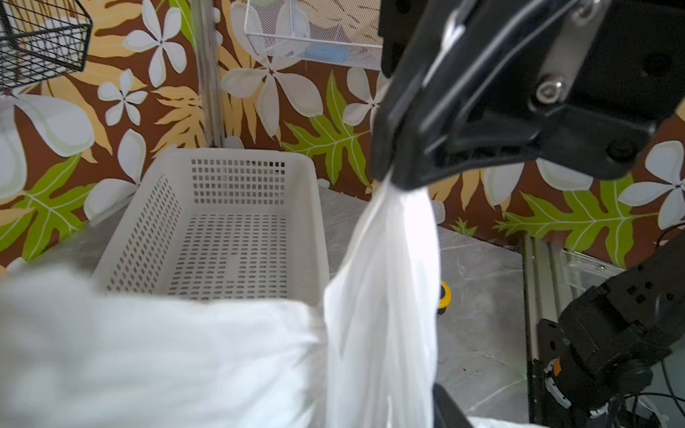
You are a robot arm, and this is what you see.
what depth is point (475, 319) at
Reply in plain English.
Somewhere near 540 mm.
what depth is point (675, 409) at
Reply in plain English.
Somewhere near 469 mm.
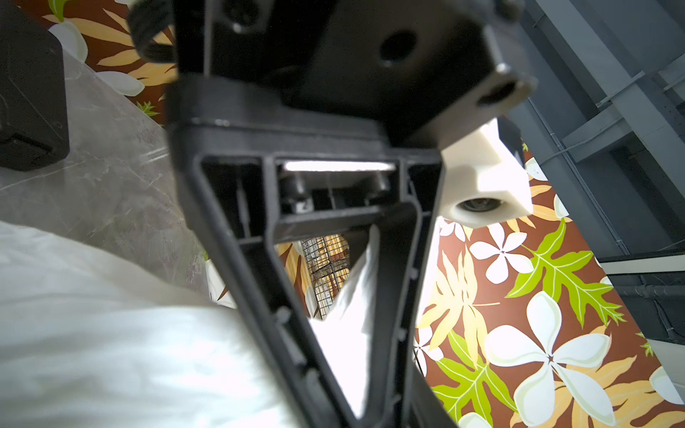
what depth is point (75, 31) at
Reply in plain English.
Somewhere near 454 mm.
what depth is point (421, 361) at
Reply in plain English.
Somewhere near 560 mm.
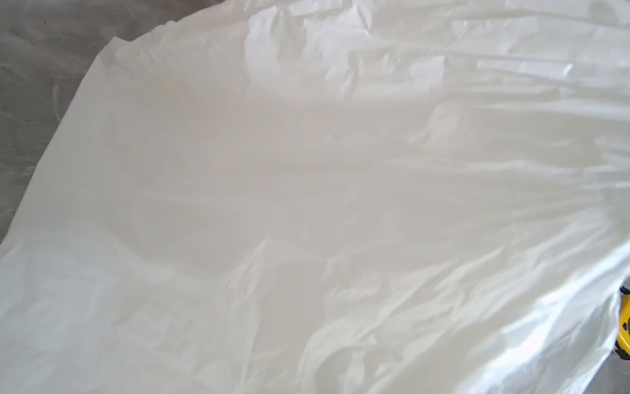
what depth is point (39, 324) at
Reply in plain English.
Somewhere near 248 mm.
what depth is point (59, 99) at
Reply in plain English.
Somewhere near 299 mm.
